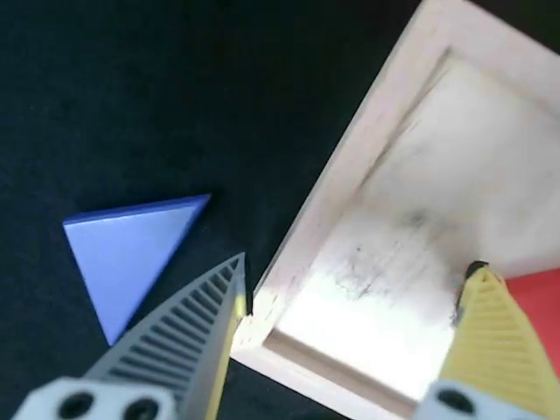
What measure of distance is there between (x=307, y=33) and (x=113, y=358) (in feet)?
0.291

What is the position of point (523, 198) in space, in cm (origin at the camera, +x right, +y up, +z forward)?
(6.8, 0.2, 10.7)

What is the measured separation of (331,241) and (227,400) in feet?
0.238

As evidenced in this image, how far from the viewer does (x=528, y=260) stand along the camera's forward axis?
0.113 m

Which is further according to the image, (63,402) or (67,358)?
(67,358)

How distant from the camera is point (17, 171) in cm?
12.4

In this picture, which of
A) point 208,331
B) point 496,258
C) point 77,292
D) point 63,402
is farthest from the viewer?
point 77,292

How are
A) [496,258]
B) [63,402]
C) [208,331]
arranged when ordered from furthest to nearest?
[496,258], [208,331], [63,402]

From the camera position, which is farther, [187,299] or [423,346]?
[423,346]

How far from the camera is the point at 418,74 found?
0.097 meters

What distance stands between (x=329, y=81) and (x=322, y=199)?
3.1 cm

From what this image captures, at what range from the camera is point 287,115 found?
109 mm

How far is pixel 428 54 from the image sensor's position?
95mm

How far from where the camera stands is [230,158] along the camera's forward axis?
115mm

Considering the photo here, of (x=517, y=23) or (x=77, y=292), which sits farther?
(x=77, y=292)

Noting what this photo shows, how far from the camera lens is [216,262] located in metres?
0.126

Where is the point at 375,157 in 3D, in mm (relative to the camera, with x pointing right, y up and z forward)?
(28, 13, 106)

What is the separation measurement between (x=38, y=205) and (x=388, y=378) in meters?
0.126

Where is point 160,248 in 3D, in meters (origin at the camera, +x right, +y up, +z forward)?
(-0.033, -0.013, 0.118)

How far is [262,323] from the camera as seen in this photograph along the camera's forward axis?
0.127 meters

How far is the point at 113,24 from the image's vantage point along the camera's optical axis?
0.349 feet

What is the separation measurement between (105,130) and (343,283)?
0.276ft
